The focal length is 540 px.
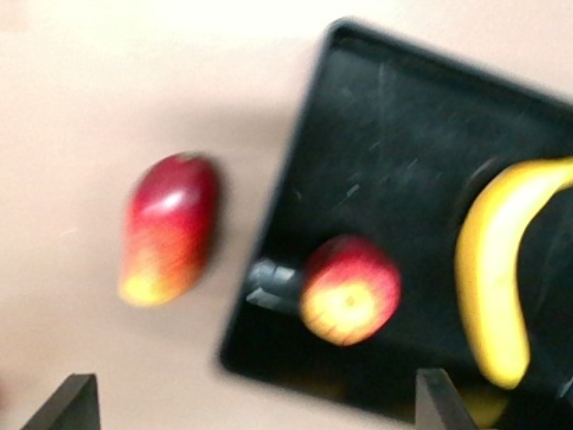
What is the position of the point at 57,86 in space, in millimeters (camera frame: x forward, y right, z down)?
(400, -172, -96)

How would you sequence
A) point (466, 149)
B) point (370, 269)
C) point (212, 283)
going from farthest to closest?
point (212, 283), point (466, 149), point (370, 269)

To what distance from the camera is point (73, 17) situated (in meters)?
0.38

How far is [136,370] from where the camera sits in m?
0.48

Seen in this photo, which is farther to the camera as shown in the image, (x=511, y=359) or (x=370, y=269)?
(x=511, y=359)

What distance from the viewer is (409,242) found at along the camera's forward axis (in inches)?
17.07

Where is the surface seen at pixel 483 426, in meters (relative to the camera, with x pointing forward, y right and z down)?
(0.414, 0.149, 0.159)

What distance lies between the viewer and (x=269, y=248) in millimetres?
435

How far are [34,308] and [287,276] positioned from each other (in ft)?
0.71

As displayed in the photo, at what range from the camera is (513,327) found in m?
0.41

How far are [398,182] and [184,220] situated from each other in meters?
0.17

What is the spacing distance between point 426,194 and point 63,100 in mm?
287

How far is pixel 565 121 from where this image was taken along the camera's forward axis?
1.271 feet

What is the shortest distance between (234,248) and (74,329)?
0.515 ft

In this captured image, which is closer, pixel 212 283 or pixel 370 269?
pixel 370 269

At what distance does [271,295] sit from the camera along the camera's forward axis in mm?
447

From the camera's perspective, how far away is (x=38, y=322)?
18.32 inches
